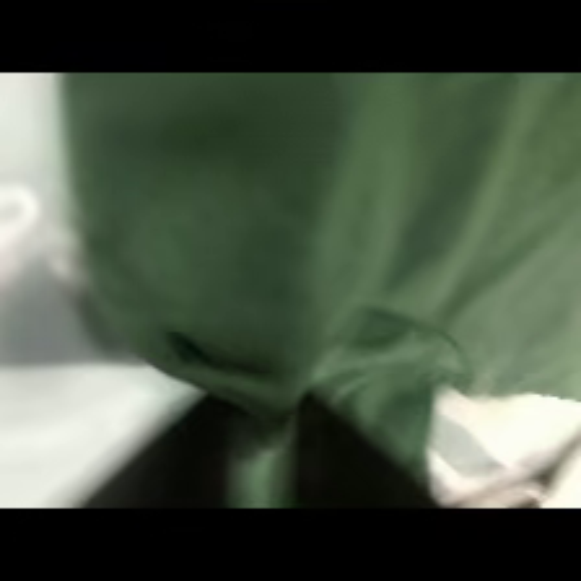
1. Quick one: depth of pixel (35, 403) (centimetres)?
Its depth is about 14.9 centimeters.
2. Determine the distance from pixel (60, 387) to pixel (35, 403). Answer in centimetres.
Roughly 0.7 centimeters in a straight line.
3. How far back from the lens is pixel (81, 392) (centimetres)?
Approximately 15.5 centimeters.
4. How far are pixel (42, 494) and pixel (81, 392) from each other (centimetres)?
Best guess: 4.3 centimeters.
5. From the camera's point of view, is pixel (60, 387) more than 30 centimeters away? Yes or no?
No
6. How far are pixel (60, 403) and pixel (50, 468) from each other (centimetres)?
That's roughly 2.8 centimeters.
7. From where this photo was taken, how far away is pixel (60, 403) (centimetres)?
It's 15.4 centimeters away.
